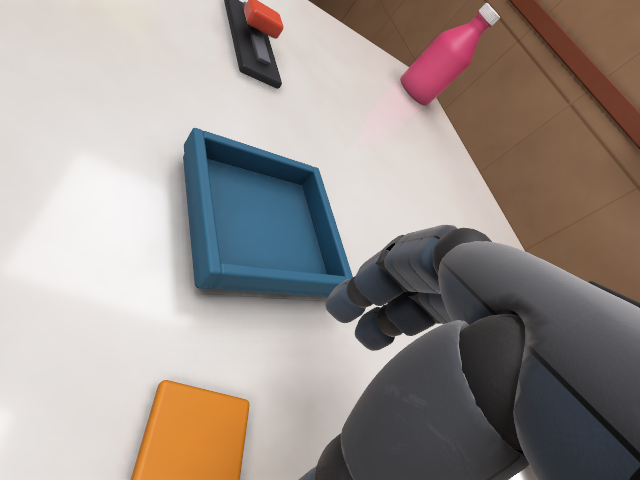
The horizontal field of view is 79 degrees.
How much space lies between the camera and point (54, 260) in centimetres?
19.8

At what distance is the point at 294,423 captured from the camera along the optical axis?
23.0 centimetres

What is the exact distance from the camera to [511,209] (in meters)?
1.177

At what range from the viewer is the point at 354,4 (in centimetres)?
192.5

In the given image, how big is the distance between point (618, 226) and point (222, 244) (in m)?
1.073

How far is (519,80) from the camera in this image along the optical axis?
1.214 m

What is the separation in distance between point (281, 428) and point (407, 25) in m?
1.766

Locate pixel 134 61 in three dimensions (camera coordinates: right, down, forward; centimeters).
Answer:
(-15.0, -14.5, 31.5)

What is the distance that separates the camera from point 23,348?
0.561ft

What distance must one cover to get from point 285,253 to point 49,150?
15.9 cm

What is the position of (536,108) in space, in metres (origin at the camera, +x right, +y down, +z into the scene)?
(0.647, -0.393, 1.161)

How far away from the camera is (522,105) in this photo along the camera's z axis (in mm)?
1195

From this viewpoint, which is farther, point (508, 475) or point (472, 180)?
point (472, 180)

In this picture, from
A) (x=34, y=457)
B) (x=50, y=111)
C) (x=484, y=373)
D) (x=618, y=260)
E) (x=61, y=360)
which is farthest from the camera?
(x=618, y=260)

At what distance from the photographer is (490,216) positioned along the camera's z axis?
2.094 feet

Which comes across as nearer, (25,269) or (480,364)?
(480,364)

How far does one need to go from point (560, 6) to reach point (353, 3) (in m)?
1.071

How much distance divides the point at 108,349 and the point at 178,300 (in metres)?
0.046

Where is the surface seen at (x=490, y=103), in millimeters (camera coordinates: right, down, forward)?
(562, -450, 1280)

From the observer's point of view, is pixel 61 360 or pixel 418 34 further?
pixel 418 34

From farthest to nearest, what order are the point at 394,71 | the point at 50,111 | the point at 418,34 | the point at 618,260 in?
the point at 418,34 > the point at 618,260 > the point at 394,71 > the point at 50,111

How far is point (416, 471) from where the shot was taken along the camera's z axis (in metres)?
0.067
